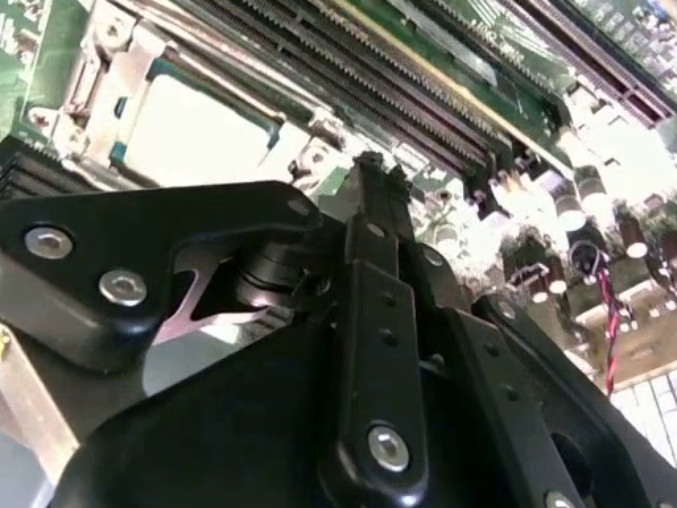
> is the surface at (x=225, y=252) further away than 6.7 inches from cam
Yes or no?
no
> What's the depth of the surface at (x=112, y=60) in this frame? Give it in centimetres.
Maybe 14.9 centimetres.
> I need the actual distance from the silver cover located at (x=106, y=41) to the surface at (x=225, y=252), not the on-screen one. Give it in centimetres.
Around 8.6 centimetres, point to point.
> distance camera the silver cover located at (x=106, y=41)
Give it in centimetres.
Depth: 14.3 centimetres.
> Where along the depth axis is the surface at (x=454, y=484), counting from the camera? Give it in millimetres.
That's 73 millimetres.
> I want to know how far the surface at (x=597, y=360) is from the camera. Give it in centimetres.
It's about 19.3 centimetres away.
